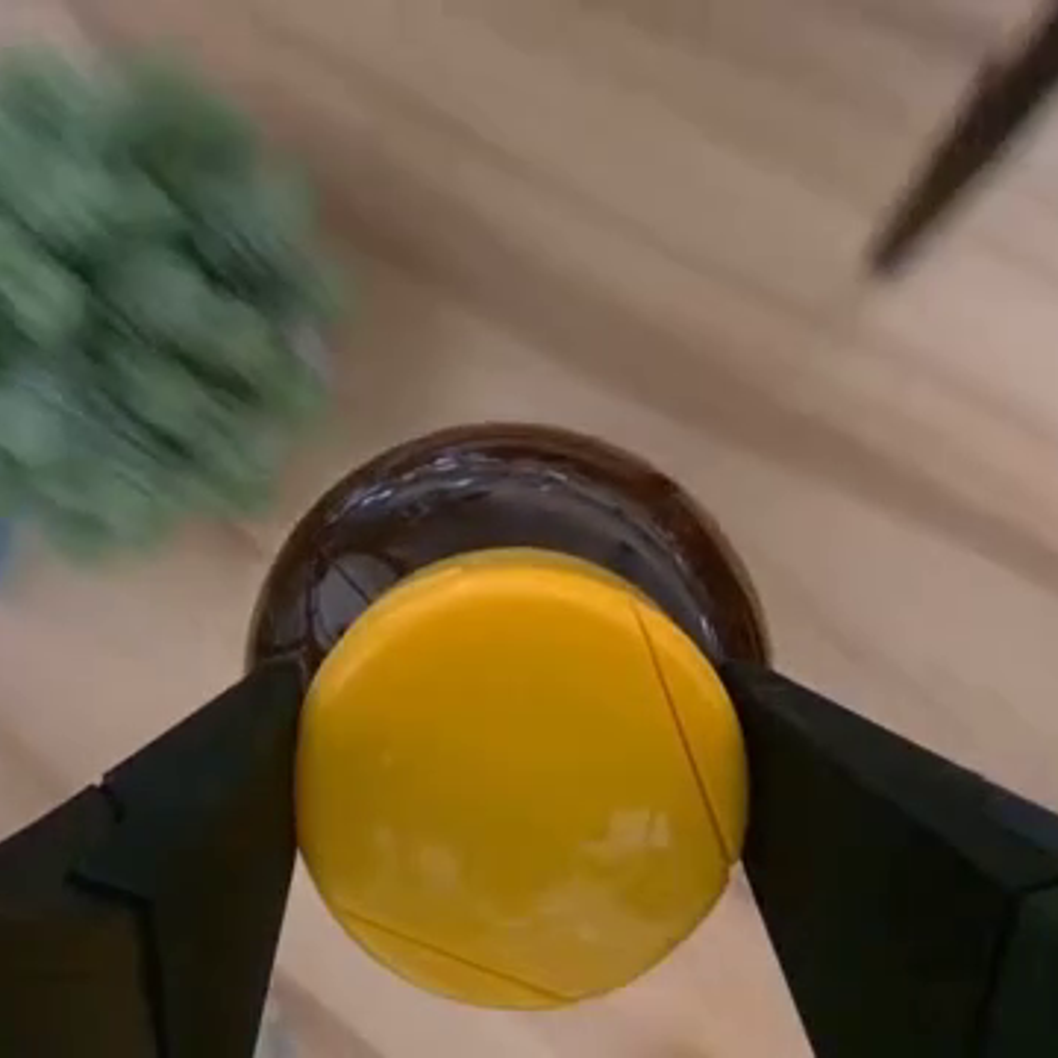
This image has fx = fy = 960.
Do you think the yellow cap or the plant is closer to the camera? The yellow cap
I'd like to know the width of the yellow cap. Approx. 4.5 cm
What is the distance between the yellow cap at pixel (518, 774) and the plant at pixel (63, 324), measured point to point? Approx. 18.1 cm
